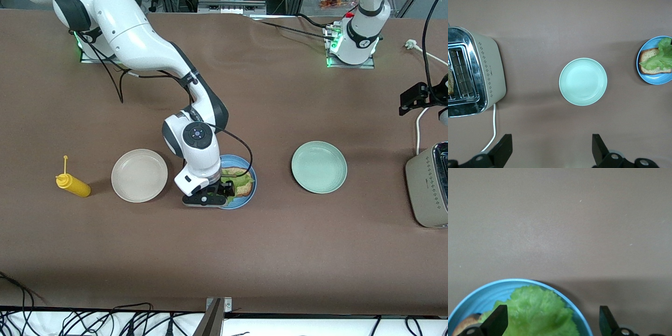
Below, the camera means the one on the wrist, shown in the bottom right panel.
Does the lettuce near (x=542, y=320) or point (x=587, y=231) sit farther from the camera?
point (x=587, y=231)
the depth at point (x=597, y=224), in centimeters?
22.0
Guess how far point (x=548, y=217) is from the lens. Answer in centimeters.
22.8
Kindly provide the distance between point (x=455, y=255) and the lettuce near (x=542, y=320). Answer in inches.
6.4
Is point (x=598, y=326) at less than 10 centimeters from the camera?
No
